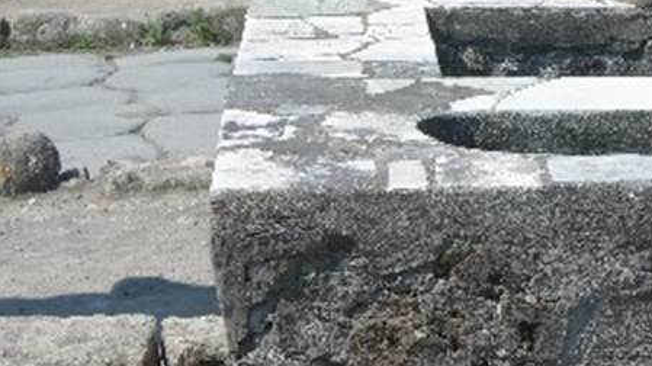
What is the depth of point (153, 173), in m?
7.25
